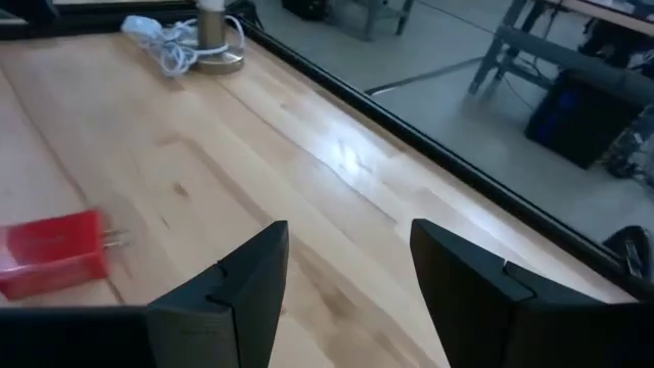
What's the camera depth reading for the surface at (141, 246)? (in millimetres) -> 260mm
Need the closer of the surface at (520, 277) and the surface at (317, 323) to the camera. -> The surface at (520, 277)
Let me know the depth of the surface at (568, 163). (in millimetres) -> 2263mm
Which of these is closer to the viewer: the surface at (542, 24) or the surface at (161, 102)? -> The surface at (161, 102)
what is distance of the surface at (627, 223) to the camera
(in millimetres) -> 1876mm
